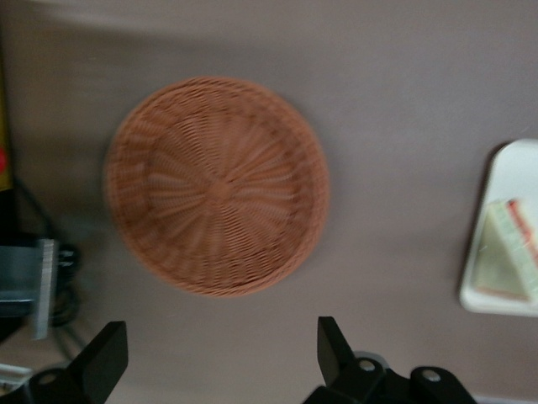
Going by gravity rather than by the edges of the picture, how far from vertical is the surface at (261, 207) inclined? 87 degrees
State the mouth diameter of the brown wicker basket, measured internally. 0.276 metres
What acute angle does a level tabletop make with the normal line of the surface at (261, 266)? 45 degrees
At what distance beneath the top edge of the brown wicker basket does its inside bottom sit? 0.042 metres
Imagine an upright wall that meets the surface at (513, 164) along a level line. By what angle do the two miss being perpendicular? 1 degree
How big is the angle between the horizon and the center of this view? 77 degrees
